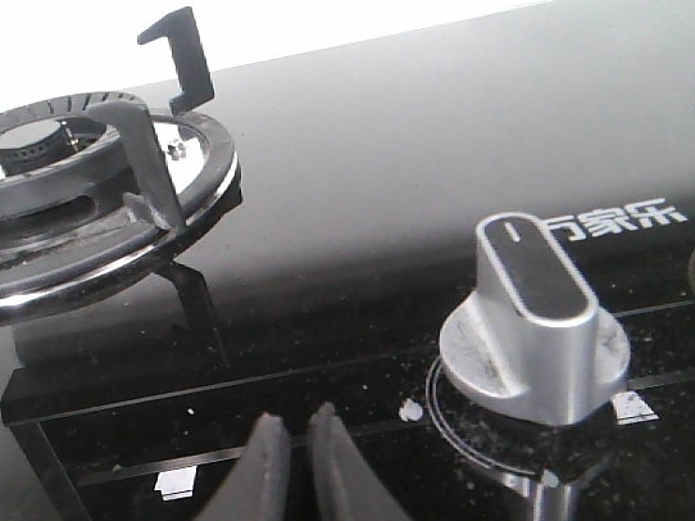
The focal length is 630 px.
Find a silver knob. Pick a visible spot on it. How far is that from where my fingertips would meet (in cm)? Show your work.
Where the fingertips would meet: at (295, 461), depth: about 11.6 cm
Silver knob: at (535, 321), depth: about 13.4 cm
Forward = object depth - fingertip depth = 13.4 - 11.6 = 1.8 cm
Right of the fingertips: about 5.1 cm
Down from the fingertips: about -2.5 cm
Total distance = sqrt(forward^2 + right^2 + down^2) = sqrt(1.8^2 + 5.1^2 + (-2.5)^2) = 6.0 cm
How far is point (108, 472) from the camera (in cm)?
17.9
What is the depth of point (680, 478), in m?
0.142
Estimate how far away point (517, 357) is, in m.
0.145
